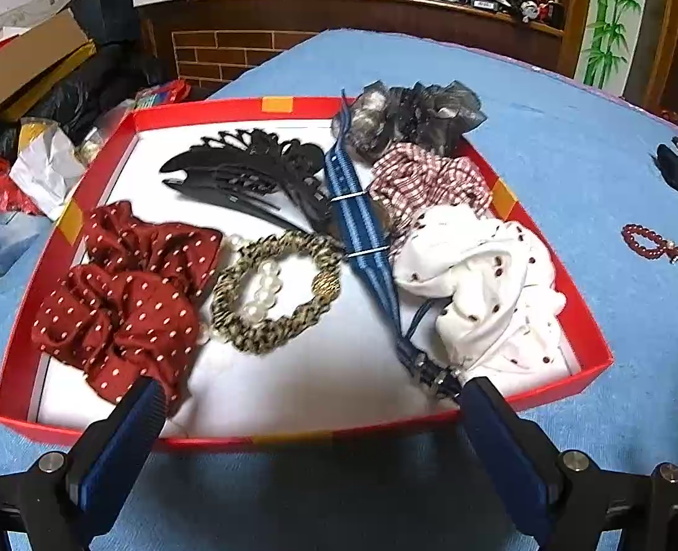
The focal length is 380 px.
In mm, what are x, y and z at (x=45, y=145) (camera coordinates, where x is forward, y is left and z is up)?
(583, 603, 272)

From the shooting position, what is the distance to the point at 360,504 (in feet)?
0.39

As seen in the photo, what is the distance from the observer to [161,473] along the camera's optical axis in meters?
0.12

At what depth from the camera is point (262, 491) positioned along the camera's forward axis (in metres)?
0.12

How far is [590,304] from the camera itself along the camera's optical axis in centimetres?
19.3

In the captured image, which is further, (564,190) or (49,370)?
(564,190)

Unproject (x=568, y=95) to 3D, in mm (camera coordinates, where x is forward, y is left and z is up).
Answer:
(498, -386, 295)

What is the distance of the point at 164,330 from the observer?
0.14 metres

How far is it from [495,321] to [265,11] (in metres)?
0.97

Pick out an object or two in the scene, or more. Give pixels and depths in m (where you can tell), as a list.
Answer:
- leopard-print hair tie [278, 293]
- red checked scrunchie [430, 182]: 0.212 m
- dark red dotted scrunchie [126, 293]: 0.142 m
- grey sheer scrunchie [411, 116]: 0.243 m
- white dotted scrunchie [486, 293]: 0.134 m
- blue striped band [358, 231]

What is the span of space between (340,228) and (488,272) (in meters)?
0.08

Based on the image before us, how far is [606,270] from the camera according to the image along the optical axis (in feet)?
0.70

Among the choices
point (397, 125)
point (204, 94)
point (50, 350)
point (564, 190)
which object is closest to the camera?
point (50, 350)

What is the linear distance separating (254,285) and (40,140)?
75.3 cm

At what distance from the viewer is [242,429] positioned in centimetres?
13.6

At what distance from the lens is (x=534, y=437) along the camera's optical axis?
0.08m

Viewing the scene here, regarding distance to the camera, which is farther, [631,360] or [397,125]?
[397,125]

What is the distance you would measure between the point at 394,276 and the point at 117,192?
0.20 m
